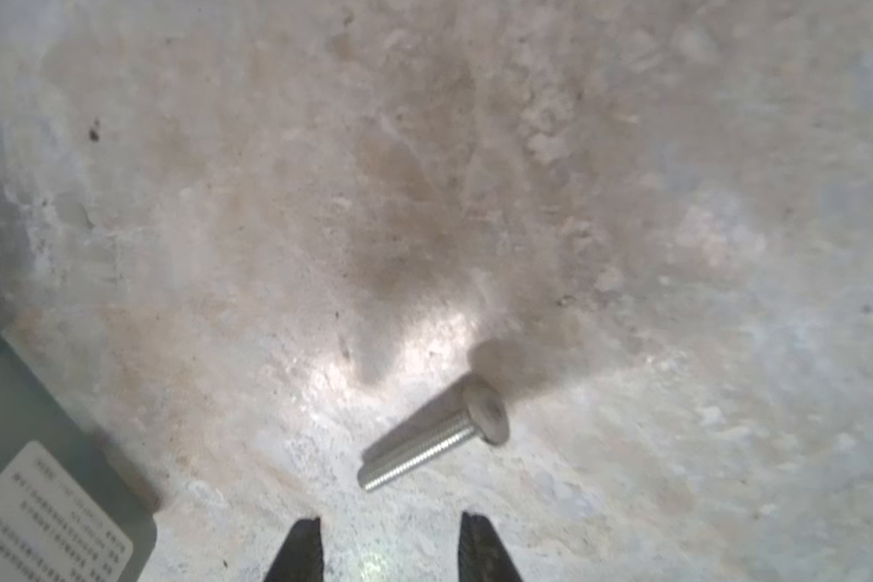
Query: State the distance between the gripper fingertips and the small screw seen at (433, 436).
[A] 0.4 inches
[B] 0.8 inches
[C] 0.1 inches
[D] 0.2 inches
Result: [B]
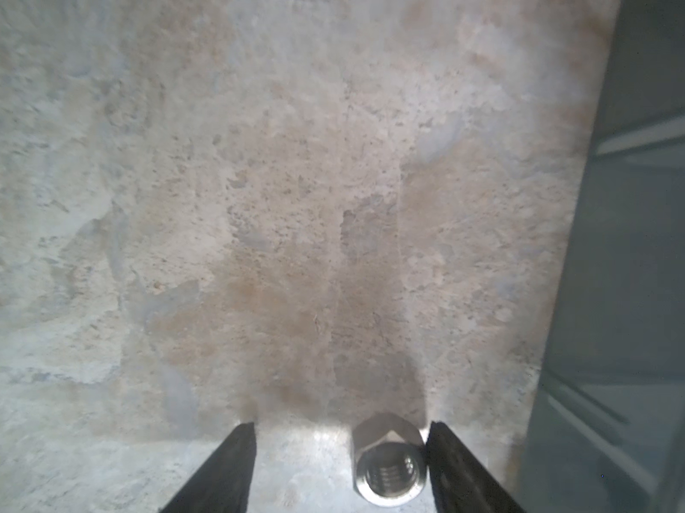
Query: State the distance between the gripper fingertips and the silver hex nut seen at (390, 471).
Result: 0.7 inches
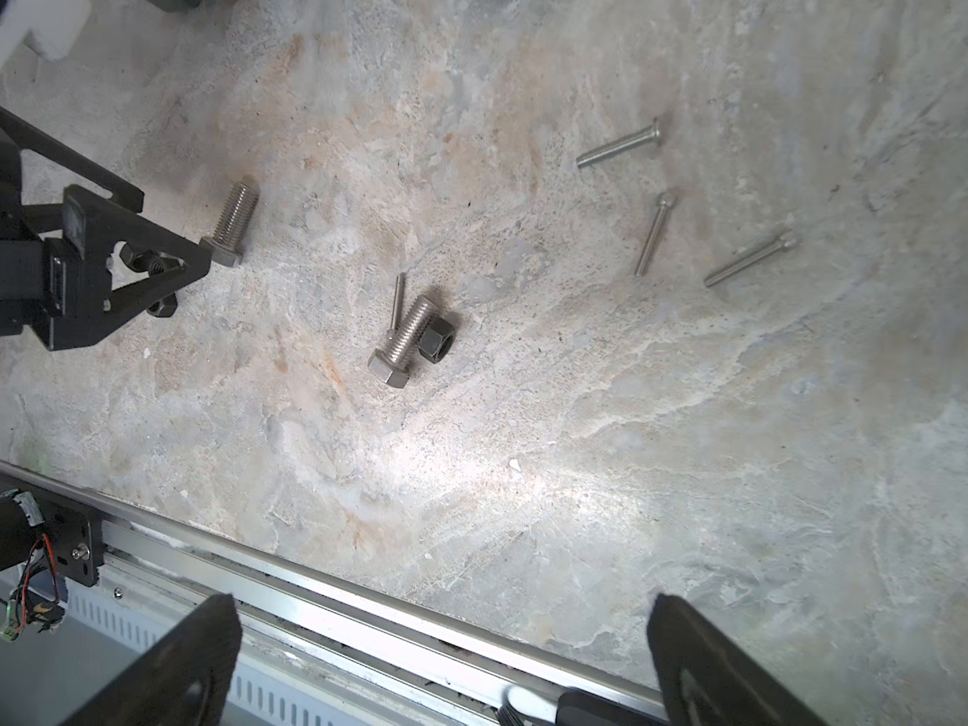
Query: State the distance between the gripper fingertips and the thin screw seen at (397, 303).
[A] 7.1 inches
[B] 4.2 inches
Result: [A]
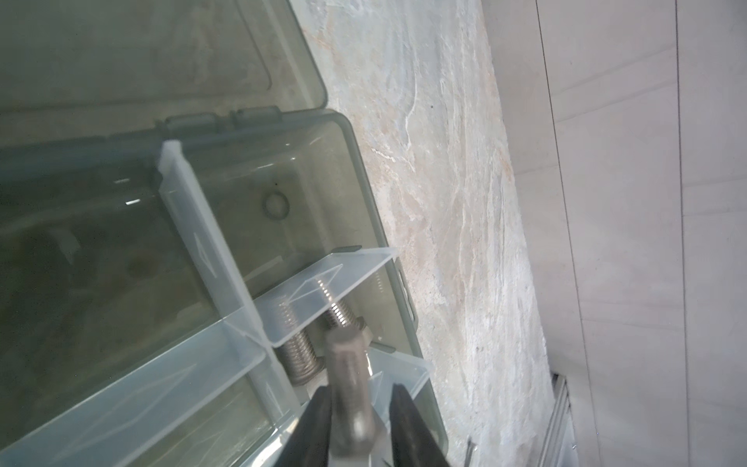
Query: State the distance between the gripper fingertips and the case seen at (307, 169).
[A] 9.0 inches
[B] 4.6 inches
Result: [B]
